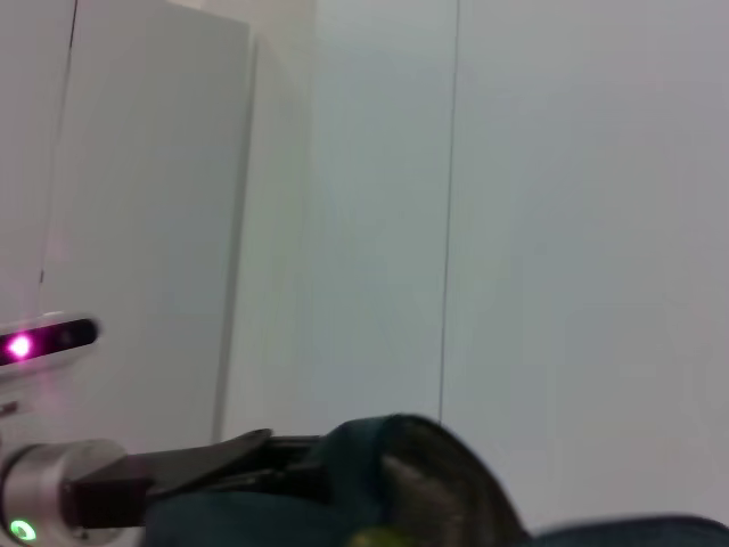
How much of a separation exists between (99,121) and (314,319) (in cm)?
61.2

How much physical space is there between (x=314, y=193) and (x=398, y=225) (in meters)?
0.248

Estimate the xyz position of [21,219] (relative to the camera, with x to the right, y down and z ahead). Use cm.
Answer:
(-62.0, -10.1, 123.1)

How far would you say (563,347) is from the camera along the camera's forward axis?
58.5 centimetres

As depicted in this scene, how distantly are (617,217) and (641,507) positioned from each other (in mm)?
219

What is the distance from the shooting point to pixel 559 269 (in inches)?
23.42

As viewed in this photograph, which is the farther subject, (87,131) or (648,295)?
(87,131)

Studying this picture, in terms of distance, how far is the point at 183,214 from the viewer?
52.18 inches

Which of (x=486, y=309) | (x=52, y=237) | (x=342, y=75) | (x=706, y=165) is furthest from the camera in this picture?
(x=52, y=237)

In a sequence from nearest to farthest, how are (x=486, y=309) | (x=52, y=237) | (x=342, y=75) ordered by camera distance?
(x=486, y=309) < (x=342, y=75) < (x=52, y=237)

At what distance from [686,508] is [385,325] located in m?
0.413

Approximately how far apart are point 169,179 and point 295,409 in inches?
21.75

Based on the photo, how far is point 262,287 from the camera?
119.5 centimetres

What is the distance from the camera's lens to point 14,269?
1.226 meters

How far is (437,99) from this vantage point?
765 mm

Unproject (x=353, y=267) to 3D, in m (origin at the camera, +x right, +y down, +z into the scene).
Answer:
(-0.024, -0.012, 0.904)

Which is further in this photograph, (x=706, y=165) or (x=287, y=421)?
(x=287, y=421)

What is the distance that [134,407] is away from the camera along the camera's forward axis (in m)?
1.288

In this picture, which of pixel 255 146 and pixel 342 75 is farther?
pixel 255 146

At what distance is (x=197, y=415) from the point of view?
1.325 metres

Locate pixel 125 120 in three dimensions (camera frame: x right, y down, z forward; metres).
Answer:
(-0.458, -0.291, 1.294)

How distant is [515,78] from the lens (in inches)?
25.90

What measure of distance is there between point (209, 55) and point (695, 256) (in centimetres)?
110.0
